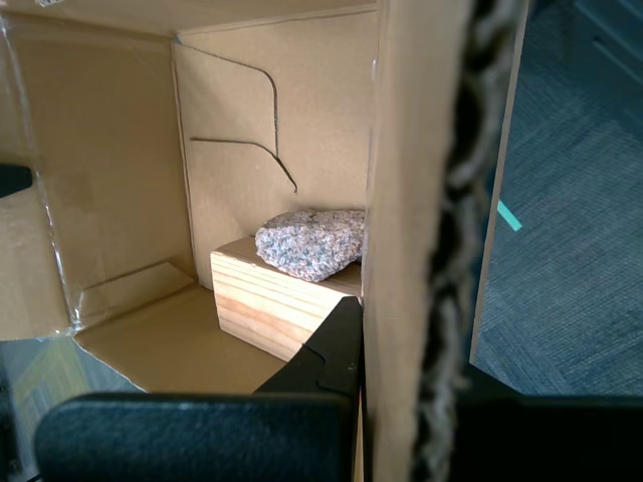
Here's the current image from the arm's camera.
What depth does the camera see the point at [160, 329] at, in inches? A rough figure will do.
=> 11in
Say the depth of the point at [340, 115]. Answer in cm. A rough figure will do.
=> 22cm
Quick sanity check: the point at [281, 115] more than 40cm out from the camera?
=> no
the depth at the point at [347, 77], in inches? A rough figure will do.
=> 8in
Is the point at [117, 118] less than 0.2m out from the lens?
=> no
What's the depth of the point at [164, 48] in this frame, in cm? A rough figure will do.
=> 27cm
